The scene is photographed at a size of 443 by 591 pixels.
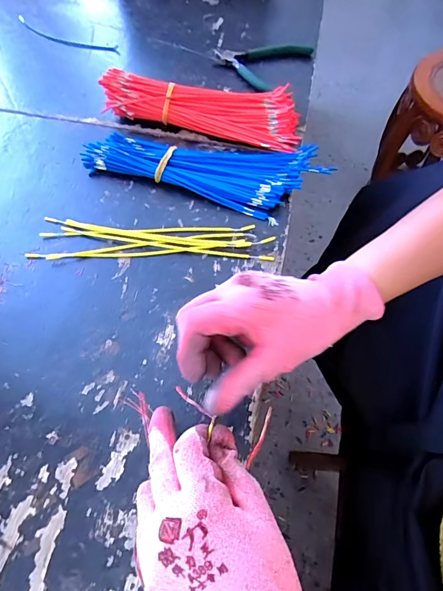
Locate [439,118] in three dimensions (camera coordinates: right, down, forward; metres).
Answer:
(0.460, -0.374, 0.821)

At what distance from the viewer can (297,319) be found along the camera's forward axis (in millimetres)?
259

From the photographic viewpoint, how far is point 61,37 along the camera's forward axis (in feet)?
2.061

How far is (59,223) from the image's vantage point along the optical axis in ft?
1.405

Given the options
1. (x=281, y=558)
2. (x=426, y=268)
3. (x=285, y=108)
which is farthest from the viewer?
(x=285, y=108)

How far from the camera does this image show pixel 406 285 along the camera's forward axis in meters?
0.306

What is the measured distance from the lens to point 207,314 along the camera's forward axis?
252 millimetres

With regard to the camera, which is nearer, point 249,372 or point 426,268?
point 249,372

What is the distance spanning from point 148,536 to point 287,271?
893 mm

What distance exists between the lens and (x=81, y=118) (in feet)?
1.667

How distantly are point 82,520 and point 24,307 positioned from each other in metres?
0.200

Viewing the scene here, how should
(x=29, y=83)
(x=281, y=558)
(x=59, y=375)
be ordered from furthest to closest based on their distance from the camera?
1. (x=29, y=83)
2. (x=59, y=375)
3. (x=281, y=558)

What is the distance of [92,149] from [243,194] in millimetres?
188

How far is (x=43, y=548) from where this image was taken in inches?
10.98

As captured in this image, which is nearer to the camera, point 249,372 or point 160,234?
point 249,372

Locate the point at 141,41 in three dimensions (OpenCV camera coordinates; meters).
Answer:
(-0.127, -0.402, 0.616)

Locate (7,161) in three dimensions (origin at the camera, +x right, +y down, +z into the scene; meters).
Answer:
(-0.264, -0.164, 0.478)

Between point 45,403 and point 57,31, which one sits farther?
point 57,31

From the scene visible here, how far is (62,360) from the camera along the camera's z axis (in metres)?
0.352

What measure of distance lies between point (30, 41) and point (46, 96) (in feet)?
0.534

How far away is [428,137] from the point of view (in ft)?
2.785

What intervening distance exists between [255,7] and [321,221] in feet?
1.946

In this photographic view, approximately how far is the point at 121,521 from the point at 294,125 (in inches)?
18.04
